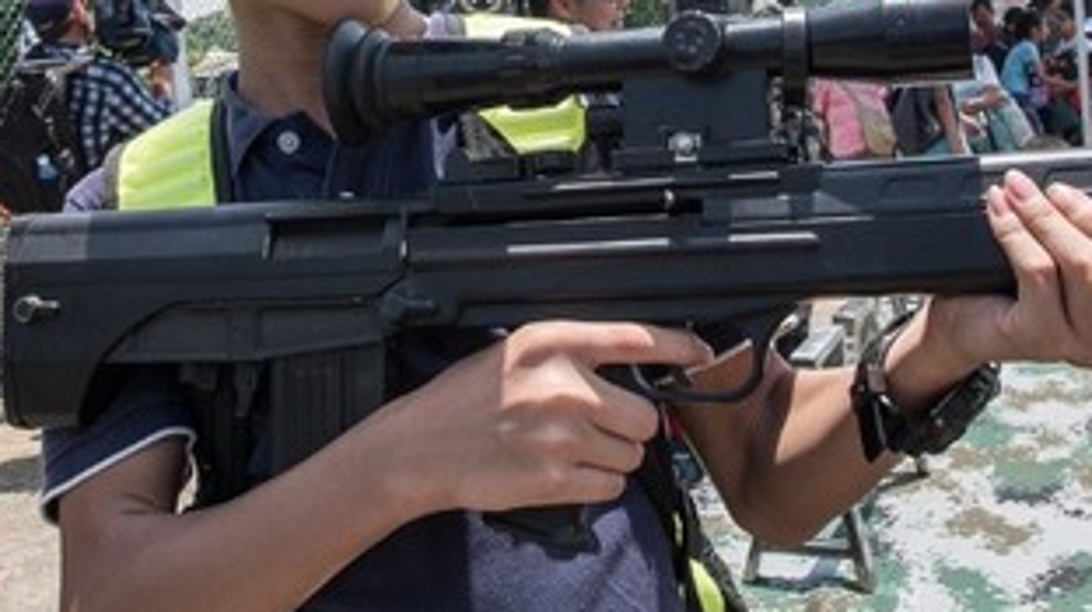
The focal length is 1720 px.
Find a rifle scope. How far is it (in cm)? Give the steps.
Position in the image: (617, 61)
Opposite edges: (323, 89), (967, 26)
Size in the image = √((967 - 323)² + (89 - 26)²) = 647 px
Actual size ≈ 34.4 cm
Depth = focal length · actual size / size in the image = 1720 · 34.4 / 647 = 91.4 cm
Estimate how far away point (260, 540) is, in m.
0.85
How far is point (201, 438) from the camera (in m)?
1.00
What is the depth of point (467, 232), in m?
0.97
